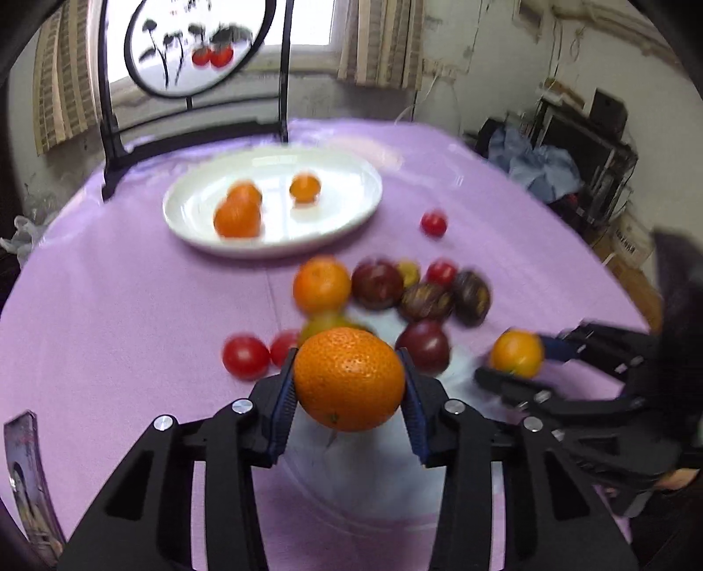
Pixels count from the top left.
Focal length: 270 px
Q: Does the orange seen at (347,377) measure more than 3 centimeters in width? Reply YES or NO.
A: YES.
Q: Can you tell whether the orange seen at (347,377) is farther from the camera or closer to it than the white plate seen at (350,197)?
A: Closer.
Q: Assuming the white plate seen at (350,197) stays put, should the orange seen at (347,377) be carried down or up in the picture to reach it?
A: Up.
